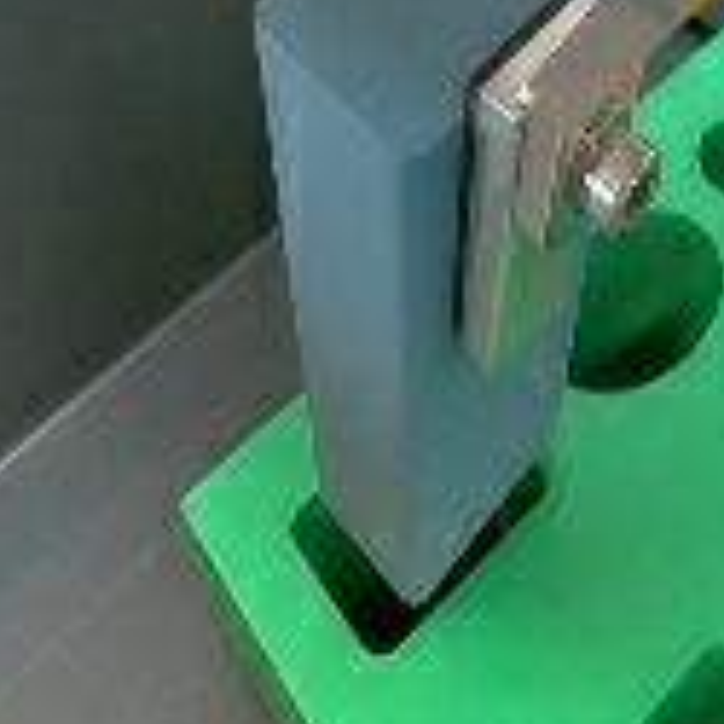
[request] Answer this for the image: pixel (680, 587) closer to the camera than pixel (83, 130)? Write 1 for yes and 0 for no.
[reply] 1
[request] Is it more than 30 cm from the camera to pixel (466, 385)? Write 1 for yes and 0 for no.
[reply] 0
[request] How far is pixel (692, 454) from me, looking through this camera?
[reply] 20.9 cm
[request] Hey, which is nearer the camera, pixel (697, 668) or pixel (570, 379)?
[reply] pixel (697, 668)
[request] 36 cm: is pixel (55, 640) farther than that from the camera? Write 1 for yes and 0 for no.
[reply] 0
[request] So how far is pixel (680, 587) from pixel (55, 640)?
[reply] 16.8 cm
